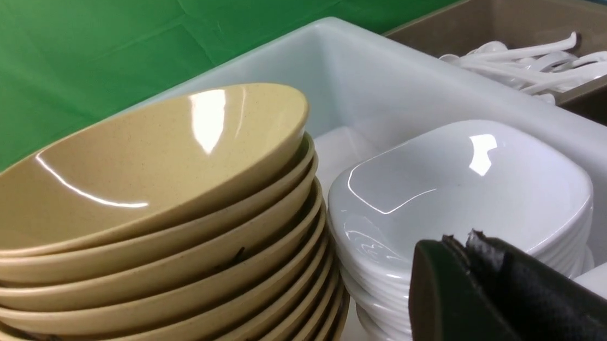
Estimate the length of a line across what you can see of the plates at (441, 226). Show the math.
Real size ≈ 12.7 cm
Edge pixels: (342, 265), (585, 171)
Size in pixels = √((585 − 342)² + (265 − 171)²) = 261 px
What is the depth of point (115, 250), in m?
0.217
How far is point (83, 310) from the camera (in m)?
0.226
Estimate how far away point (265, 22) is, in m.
0.637
